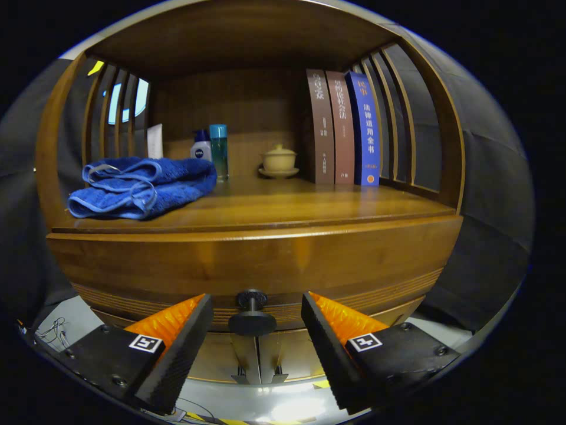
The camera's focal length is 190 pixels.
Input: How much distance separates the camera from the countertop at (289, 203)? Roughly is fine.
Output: around 196 millimetres
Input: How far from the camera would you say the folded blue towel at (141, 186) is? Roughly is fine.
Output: around 162 millimetres
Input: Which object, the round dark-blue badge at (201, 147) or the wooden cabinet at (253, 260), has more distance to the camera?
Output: the round dark-blue badge
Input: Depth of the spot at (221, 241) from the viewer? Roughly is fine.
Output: around 121 millimetres
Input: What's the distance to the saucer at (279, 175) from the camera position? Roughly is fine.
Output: around 383 millimetres
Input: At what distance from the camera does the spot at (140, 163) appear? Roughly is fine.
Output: around 172 millimetres
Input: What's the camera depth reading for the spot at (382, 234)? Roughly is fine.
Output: around 139 millimetres
